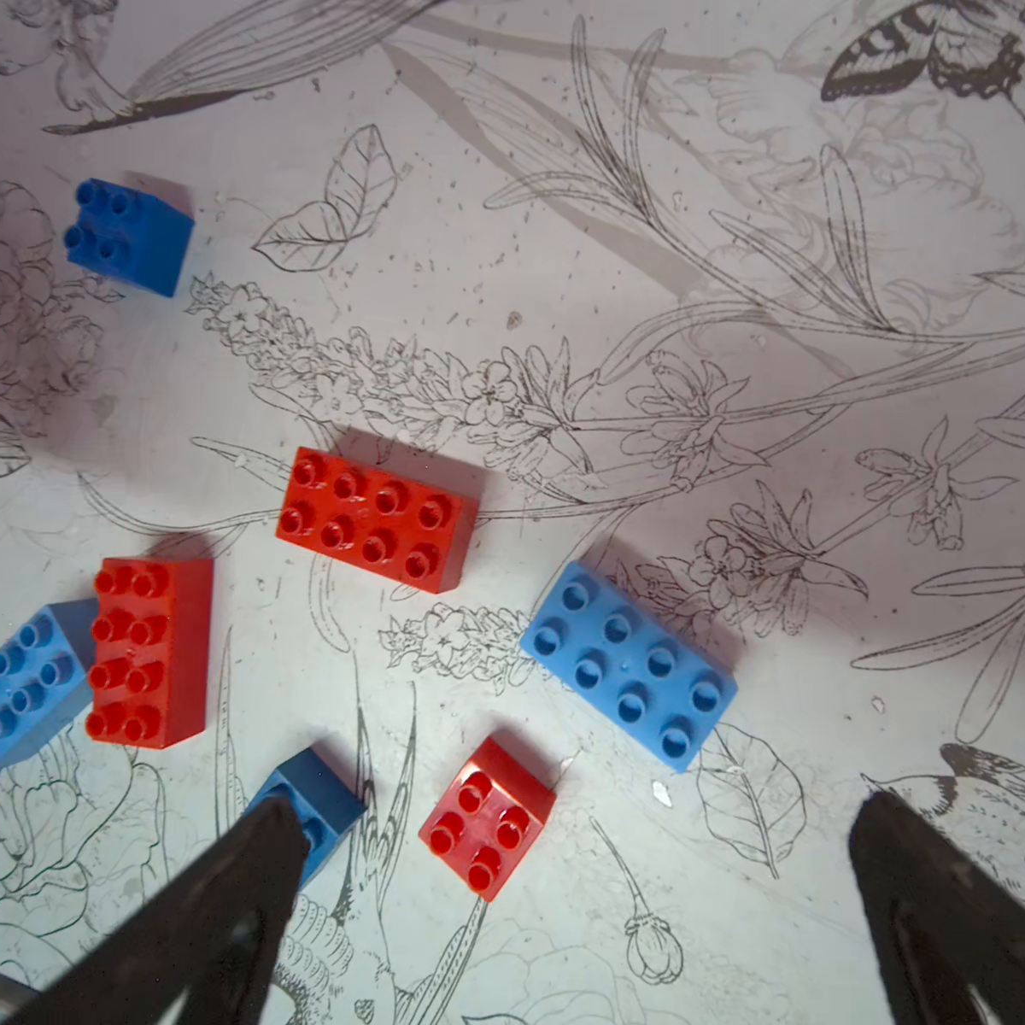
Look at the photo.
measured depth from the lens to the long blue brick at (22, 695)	218 mm
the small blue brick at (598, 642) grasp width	32 mm
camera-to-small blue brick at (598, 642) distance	184 mm
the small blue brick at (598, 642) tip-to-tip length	63 mm
